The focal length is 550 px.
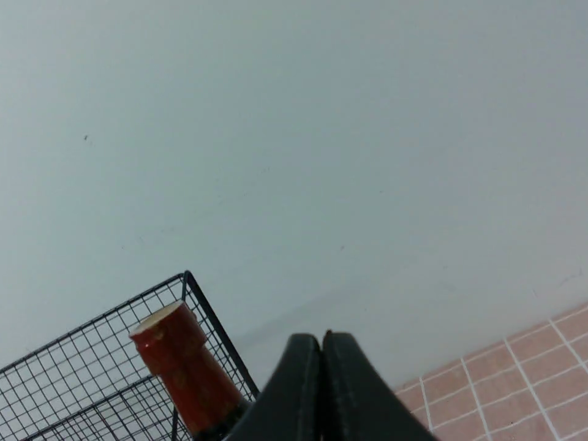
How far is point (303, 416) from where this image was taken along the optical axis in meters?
0.082

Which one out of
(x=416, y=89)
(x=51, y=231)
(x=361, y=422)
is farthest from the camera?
(x=51, y=231)

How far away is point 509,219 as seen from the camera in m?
0.574

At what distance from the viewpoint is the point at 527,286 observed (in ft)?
1.935

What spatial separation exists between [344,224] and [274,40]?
20.1 cm

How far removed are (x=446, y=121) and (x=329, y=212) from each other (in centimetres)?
15.1

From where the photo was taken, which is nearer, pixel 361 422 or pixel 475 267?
pixel 361 422

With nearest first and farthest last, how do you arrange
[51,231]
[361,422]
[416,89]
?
[361,422]
[416,89]
[51,231]

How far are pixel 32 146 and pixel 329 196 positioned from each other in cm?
32.9

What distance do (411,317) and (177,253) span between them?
0.272 meters

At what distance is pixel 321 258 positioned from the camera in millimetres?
609

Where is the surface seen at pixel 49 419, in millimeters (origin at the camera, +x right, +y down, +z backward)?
(-309, 253, -708)

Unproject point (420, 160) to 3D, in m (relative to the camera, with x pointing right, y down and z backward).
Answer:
(0.130, -0.061, -0.569)

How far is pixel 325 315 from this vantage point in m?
0.626

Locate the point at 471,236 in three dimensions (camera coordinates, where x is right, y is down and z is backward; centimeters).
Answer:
(18.7, 1.6, -58.3)

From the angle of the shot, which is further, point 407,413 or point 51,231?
point 51,231

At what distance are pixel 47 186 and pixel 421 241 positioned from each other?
1.366 ft

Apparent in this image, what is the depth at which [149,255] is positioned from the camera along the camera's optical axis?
0.634m

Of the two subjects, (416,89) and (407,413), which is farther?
(416,89)

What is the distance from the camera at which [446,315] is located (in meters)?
0.608

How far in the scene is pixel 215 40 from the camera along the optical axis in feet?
1.848

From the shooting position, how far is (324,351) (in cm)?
10.4

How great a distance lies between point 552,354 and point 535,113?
0.235m
